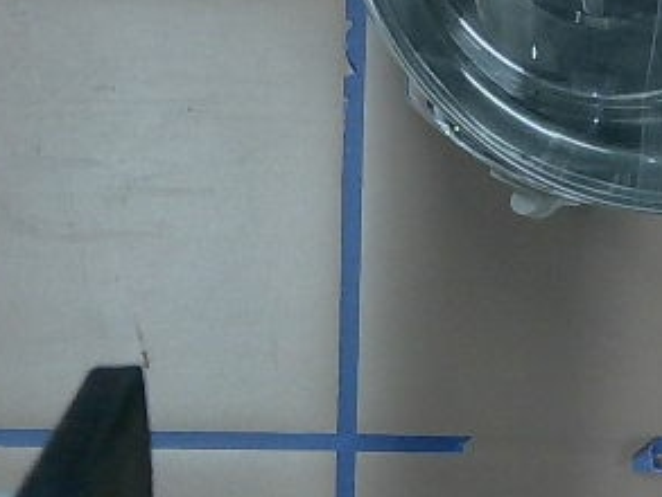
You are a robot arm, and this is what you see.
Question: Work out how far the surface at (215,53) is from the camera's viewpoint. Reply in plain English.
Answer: It's about 19.4 in away.

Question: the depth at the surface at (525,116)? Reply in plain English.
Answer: About 14.3 in.

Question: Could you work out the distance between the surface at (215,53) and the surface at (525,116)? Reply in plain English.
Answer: About 7.2 in.

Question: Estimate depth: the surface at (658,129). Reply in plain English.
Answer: I'd say 14.6 in.

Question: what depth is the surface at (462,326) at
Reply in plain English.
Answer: It's about 21.0 in away.

